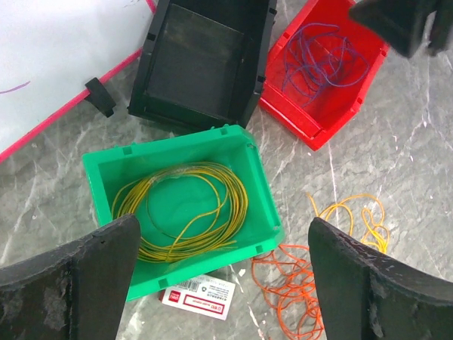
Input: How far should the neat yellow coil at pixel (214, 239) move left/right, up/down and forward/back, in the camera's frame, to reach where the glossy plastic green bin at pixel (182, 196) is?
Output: Left: 3.5 cm / up: 4.6 cm / forward: 0.4 cm.
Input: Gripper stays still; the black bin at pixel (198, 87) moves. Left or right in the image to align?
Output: Right.
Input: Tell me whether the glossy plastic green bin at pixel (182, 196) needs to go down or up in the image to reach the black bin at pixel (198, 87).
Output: Up.
